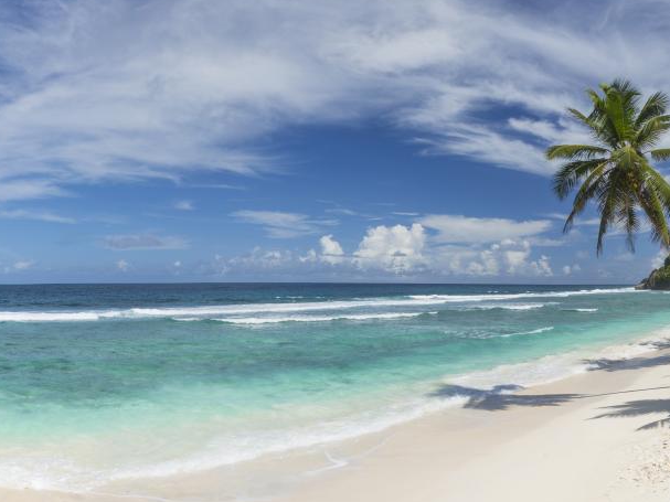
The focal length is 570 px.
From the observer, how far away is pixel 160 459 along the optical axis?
1008cm

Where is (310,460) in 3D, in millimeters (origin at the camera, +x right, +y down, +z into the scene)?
(-466, 3836, 10213)

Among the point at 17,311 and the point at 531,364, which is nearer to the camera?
the point at 531,364

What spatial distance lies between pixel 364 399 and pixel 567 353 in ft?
43.7

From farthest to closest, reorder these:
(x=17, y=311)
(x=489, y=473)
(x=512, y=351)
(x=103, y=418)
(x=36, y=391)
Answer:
(x=17, y=311) > (x=512, y=351) > (x=36, y=391) > (x=103, y=418) > (x=489, y=473)

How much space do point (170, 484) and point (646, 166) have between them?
44.8ft

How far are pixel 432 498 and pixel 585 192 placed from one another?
1137 centimetres

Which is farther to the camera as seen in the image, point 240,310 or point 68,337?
point 240,310

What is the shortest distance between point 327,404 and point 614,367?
1165cm

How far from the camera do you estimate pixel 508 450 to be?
1078 cm

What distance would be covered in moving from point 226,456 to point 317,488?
92.8 inches

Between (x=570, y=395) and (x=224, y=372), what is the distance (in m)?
10.6

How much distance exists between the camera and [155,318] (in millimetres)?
43566

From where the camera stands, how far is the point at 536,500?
7925 mm

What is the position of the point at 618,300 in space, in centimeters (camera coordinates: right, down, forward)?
(3689, 690, 8000)

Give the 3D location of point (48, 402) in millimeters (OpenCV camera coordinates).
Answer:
(-7571, 4001, 14131)

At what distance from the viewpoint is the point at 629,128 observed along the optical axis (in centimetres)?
1647

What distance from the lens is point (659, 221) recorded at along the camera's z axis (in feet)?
51.8

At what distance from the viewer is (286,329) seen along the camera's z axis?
35442mm

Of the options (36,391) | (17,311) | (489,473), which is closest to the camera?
(489,473)

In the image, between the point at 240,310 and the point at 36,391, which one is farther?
the point at 240,310

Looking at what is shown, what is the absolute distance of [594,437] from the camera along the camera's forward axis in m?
10.9

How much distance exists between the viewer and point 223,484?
8933mm
